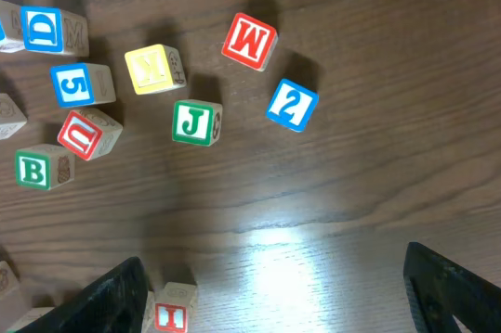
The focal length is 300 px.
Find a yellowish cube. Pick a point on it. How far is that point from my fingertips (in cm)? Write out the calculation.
Where the fingertips would meet: pixel (265, 275), depth ~ 9.5 cm
Yellowish cube: pixel (153, 62), depth ~ 21.6 cm
Forward = object depth - fingertip depth = 21.6 - 9.5 = 12.1 cm
Right of the fingertips ~ -8.0 cm
Down from the fingertips ~ -10.8 cm
Distance = sqrt(forward**2 + right**2 + down**2) = sqrt(12.1**2 + (-8.0)**2 + (-10.8)**2) = 18.1 cm
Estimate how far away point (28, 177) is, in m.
0.248
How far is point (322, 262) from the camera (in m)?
0.276
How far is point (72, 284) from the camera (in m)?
0.308
